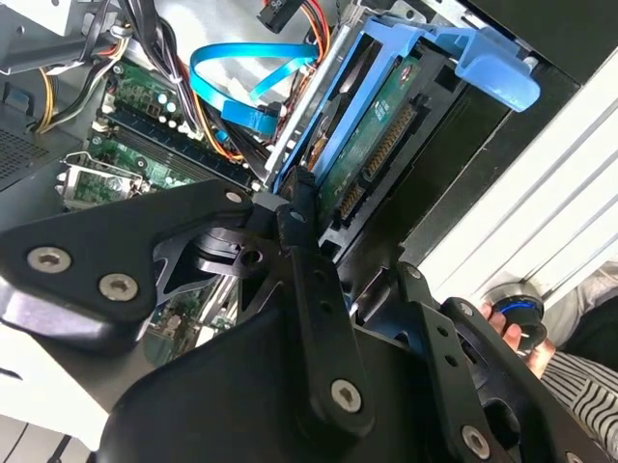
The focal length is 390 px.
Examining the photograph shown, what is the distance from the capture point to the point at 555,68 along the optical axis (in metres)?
0.168

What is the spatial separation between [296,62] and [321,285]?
8.48 inches

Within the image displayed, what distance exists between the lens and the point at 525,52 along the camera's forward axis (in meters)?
0.168

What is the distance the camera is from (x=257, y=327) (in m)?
0.077

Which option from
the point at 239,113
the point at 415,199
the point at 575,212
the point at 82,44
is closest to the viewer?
the point at 415,199

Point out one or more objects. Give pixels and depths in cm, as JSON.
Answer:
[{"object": "disk", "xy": [373, 145], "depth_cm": 12.3}]

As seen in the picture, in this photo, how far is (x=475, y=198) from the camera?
20.1 centimetres

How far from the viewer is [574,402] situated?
0.680 meters

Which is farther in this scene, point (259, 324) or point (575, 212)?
point (575, 212)

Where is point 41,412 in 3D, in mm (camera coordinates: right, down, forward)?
(-48, 33, 68)

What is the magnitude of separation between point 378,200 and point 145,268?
7.8 cm

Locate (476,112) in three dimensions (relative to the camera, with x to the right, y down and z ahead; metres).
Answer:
(0.050, -0.035, 0.112)

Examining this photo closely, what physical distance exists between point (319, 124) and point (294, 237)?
0.105 meters

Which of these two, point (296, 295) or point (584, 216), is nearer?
point (296, 295)

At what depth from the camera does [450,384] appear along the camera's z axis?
0.251 feet

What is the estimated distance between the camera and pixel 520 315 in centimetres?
42.3

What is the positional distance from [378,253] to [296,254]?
4.6 centimetres

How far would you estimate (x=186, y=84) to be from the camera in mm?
273
